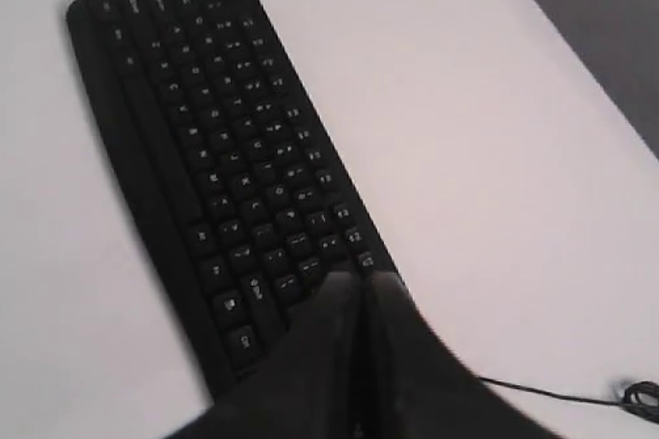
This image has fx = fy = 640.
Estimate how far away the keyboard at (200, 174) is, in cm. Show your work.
Physical span: about 14.9 cm
Edge pixels: (128, 207), (320, 121)
Span in the image = sqrt((320 - 128)^2 + (207 - 121)^2) = 210 px
Distance from the camera = focal length * physical span / span in the image = 640 * 14.9 / 210 = 45.4 cm
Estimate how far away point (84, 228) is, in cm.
41.1
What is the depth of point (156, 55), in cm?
46.5
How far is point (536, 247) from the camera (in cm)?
52.2
